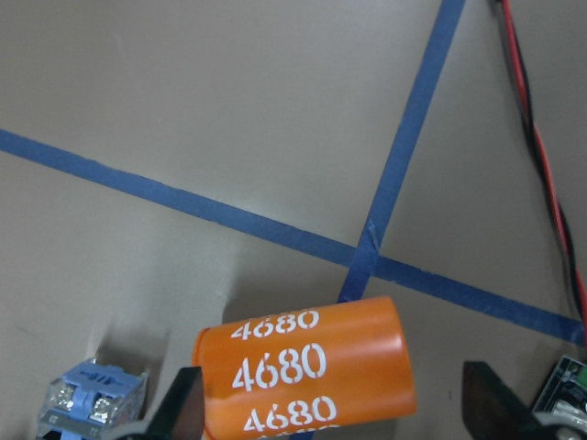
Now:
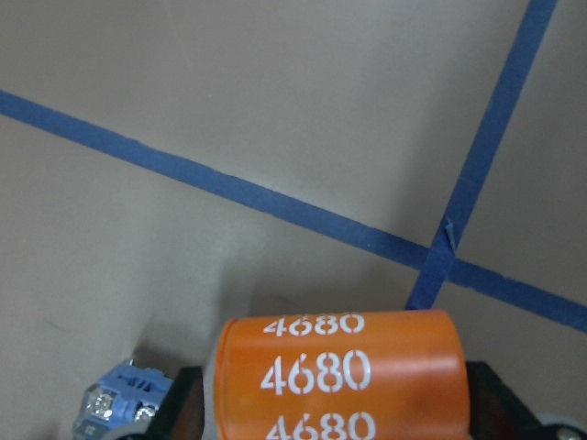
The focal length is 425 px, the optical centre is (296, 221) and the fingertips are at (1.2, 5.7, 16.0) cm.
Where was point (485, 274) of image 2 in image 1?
[405, 269]
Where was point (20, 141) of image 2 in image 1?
out of view
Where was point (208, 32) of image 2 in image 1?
[157, 65]
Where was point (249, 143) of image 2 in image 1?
[195, 160]
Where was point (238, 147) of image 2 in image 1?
[185, 164]
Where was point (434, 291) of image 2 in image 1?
[362, 286]
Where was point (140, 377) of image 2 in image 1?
[101, 372]
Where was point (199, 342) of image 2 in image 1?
[156, 341]
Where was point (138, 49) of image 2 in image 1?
[93, 80]
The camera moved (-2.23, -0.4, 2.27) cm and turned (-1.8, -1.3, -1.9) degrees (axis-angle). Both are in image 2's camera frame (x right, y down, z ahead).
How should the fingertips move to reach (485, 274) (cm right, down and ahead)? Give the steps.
Same point in image 1: (405, 269)
Lens distortion: small
Corrected for the turn = (405, 269) rotated by (1.8, 1.3, 1.9) degrees = (414, 260)
Shift in x = 414 - 485 = -71 px
Pixels from centre = 414 - 296 = 118 px
Depth = (focal length * move right - pixels from centre * move ahead) / shift = (425 * (-2.23) - 118 * 2.27) / (-71) = (-947.75 - 267.86) / (-71) = -1215.61 / (-71) = 17.1 cm
Right of the camera = (x - centre x) * depth / focal length = (485 - 296) * 17.1 / 425 = 7.6 cm
Down from the camera = (y - centre y) * depth / focal length = (274 - 221) * 17.1 / 425 = 2.1 cm
Offset = (right, down, depth) - fingertips = (7.6, 2.1, 17.1) - (1.2, 5.7, 16.0) = (6.4, -3.6, 1.1) cm
Would the fingertips close on that exact spot? no
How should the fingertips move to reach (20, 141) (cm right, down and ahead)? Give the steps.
Same point in image 1: out of view, so can't triangulate
Depth ~ 18.7 cm
Right of the camera = (x - centre x) * depth / focal length = (20 - 296) * 18.7 / 425 = -12.1 cm
Down from the camera = (y - centre y) * depth / focal length = (141 - 221) * 18.7 / 425 = -3.5 cm
Offset = (right, down, depth) - fingertips = (-12.1, -3.5, 18.7) - (1.2, 5.7, 16.0) = (-13.3, -9.2, 2.7) cm
Would the fingertips close on that exact spot? no
